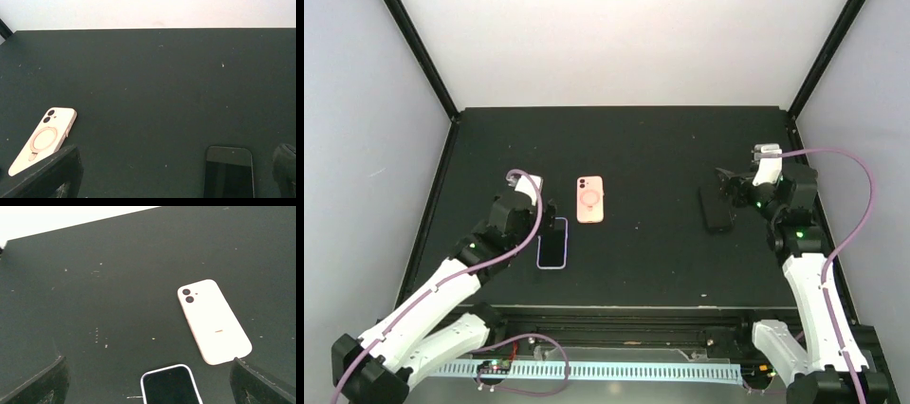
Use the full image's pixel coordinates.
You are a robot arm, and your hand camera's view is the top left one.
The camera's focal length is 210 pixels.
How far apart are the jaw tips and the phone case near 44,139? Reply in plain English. My estimate: 43 centimeters.
